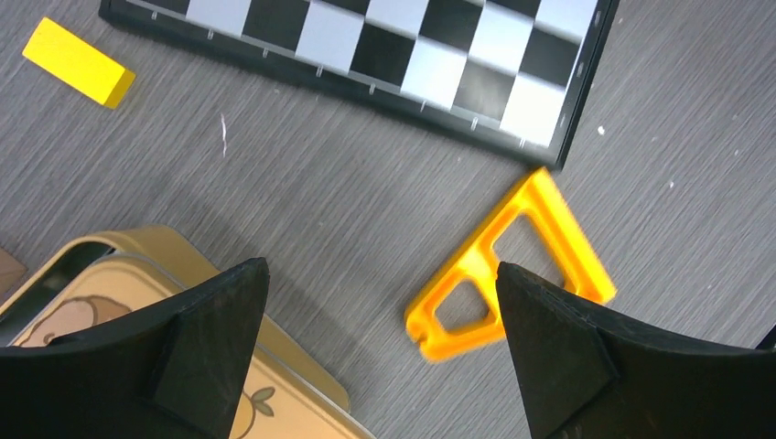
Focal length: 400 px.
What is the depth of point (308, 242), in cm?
25.2
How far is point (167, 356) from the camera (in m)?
0.083
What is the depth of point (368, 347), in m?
0.260
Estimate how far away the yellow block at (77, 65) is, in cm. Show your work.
True size ≈ 2.5 cm
Endpoints: (67, 82), (90, 45)
Apparent size = √((90 − 67)² + (82 − 45)²) = 44 px
Distance = focal length × true size / apparent size = 400 × 2.5 / 44 = 22.7 cm
